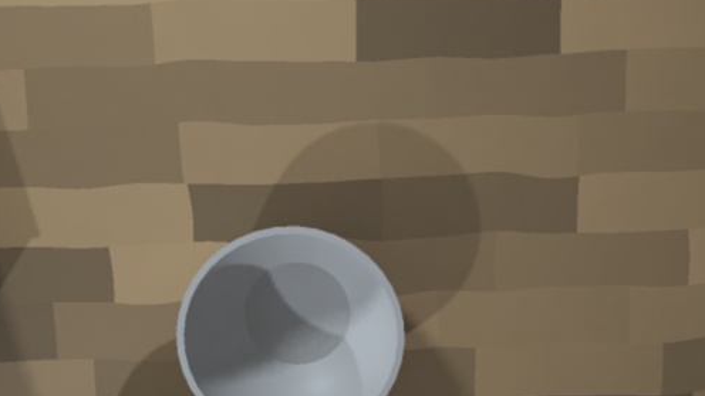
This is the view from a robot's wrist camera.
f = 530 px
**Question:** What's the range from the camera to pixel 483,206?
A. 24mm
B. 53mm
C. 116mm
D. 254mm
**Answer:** D

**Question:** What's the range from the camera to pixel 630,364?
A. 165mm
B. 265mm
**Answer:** B

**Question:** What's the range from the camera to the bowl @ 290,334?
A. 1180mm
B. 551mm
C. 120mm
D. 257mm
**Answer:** D

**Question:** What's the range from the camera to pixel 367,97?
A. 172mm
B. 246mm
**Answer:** B

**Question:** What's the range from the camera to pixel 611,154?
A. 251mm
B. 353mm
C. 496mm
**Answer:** A

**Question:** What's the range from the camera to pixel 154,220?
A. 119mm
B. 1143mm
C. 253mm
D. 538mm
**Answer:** C

